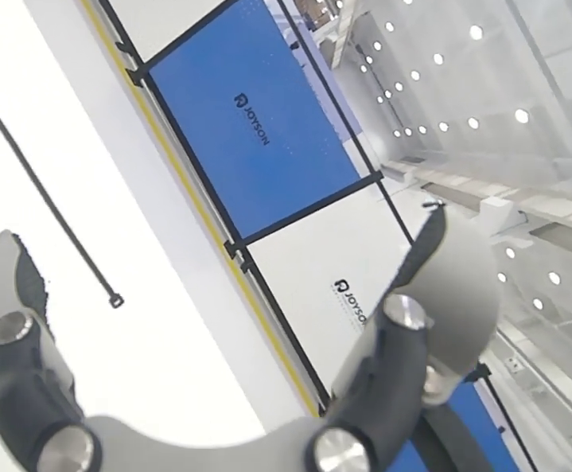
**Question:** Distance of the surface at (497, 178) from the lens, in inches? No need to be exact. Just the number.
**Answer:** 386

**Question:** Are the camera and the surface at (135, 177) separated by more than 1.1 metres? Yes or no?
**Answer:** yes

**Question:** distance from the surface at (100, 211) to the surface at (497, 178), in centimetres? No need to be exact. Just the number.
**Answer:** 1082

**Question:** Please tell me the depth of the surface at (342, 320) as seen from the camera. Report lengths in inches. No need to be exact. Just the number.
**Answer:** 99

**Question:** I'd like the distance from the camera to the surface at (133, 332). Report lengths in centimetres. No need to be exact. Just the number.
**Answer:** 38

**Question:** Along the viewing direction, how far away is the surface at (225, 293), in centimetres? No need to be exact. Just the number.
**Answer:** 221

